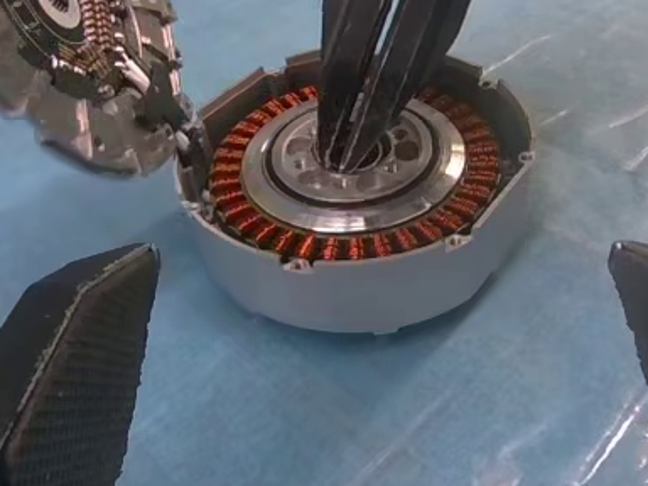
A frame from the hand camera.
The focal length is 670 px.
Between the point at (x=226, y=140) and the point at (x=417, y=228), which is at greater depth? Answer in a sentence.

Between the point at (x=226, y=140) and the point at (x=417, y=228), the greater distance from the camera belongs to the point at (x=226, y=140).

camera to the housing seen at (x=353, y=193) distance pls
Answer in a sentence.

The picture puts the housing seen at (x=353, y=193) at a depth of 157 mm.

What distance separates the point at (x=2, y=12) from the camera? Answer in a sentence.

Looking through the camera, the point at (x=2, y=12) is about 112 mm away.

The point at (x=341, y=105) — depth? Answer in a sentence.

The estimated depth of the point at (x=341, y=105) from the camera is 155 mm.

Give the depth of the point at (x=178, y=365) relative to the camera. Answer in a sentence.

Looking through the camera, the point at (x=178, y=365) is about 161 mm away.

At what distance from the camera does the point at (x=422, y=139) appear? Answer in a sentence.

The scene depth at the point at (x=422, y=139) is 169 mm.

